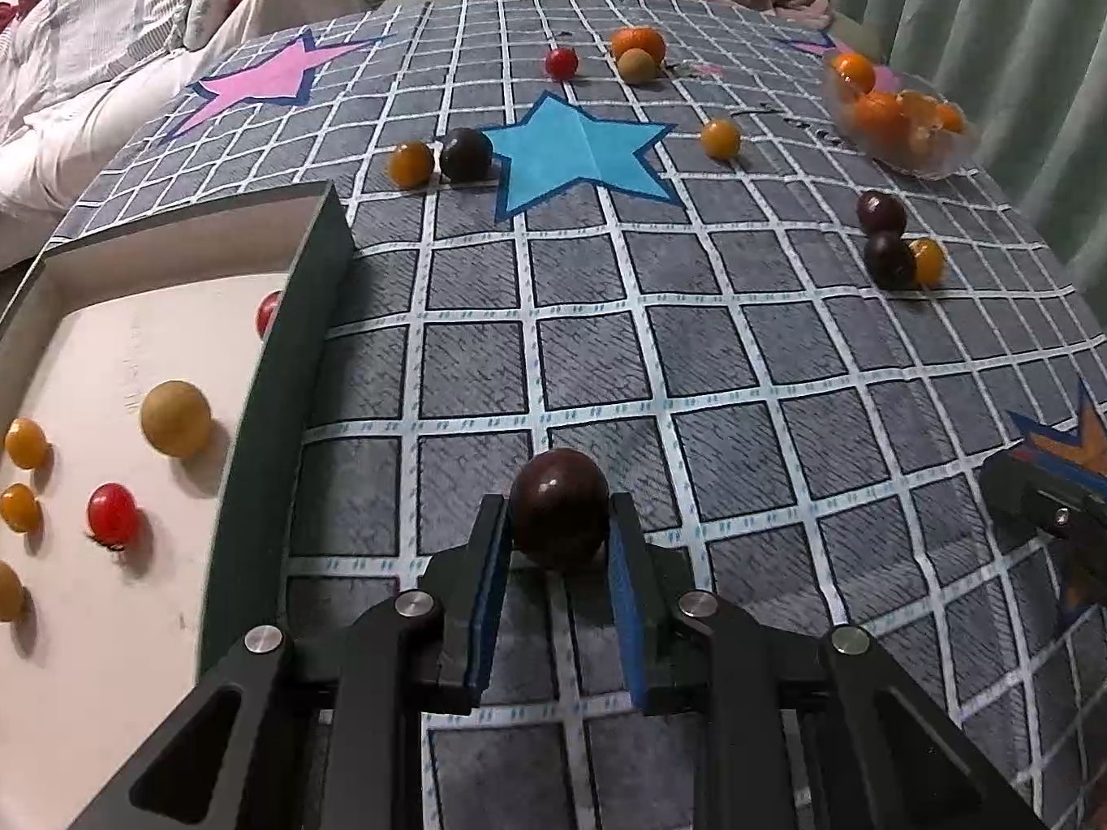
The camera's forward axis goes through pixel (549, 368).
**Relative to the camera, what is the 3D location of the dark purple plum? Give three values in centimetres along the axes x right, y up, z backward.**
(0.0, -2.8, -11.0)

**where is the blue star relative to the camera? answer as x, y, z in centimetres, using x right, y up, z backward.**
(1.0, 12.0, -24.2)

